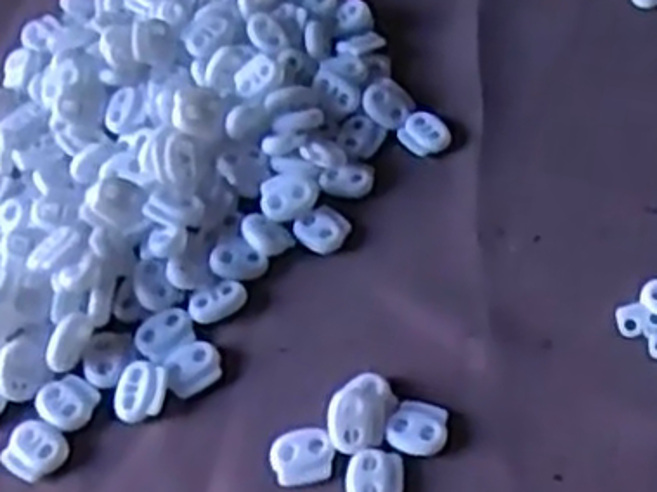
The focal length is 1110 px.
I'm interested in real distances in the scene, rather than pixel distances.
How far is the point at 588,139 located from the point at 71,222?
209mm

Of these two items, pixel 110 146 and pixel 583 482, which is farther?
pixel 110 146

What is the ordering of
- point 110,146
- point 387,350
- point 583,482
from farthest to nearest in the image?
point 110,146 > point 387,350 > point 583,482

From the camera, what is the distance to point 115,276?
44.7cm

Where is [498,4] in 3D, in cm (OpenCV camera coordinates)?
(7.9, -11.3, 51.0)

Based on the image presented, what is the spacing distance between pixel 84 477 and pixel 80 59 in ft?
0.613

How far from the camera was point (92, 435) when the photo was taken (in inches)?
16.78

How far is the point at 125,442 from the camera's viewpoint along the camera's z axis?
423 millimetres

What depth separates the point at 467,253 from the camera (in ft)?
1.435

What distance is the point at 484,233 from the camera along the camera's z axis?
0.442 metres

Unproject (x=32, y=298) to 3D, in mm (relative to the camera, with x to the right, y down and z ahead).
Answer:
(-109, 19, 447)

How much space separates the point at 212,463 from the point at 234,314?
0.195 feet

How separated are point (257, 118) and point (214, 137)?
2.0 centimetres

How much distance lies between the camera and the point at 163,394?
424mm

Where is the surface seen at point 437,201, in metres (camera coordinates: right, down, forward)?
(0.045, -0.018, 0.455)

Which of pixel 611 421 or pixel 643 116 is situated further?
pixel 643 116

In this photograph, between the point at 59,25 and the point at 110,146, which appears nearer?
the point at 110,146

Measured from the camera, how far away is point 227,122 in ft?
1.534

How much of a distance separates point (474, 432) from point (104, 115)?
21.2cm

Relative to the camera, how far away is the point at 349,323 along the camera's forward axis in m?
0.432

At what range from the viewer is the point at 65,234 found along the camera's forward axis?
1.487 ft

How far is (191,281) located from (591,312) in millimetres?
154

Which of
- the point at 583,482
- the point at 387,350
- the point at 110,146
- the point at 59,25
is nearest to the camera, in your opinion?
the point at 583,482
